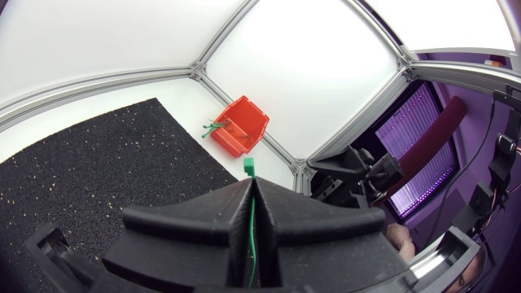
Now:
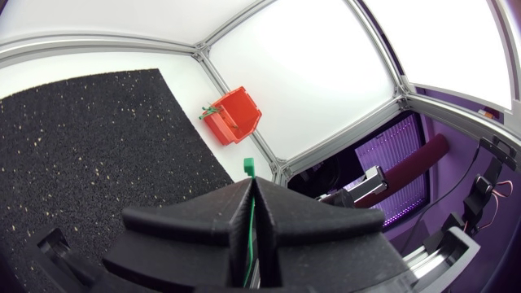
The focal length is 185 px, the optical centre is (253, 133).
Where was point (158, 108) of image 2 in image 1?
[161, 135]
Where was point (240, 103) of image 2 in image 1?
[246, 113]
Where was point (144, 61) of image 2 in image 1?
[141, 93]
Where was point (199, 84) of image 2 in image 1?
[201, 102]
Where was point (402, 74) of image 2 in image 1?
[401, 44]
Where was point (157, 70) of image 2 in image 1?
[155, 99]
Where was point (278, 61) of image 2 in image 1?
[274, 62]
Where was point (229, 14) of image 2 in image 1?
[215, 28]
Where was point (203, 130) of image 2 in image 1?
[211, 147]
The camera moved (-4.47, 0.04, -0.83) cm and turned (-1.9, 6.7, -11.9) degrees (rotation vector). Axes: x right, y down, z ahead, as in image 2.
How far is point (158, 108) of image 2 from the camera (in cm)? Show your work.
Match in image 1: (161, 135)
Lens distortion: too large to triangulate
Estimated depth ≈ 41.3 cm
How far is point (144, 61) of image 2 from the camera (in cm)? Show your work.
Match in image 1: (141, 93)
Lens distortion: too large to triangulate
Estimated depth ≈ 46.0 cm
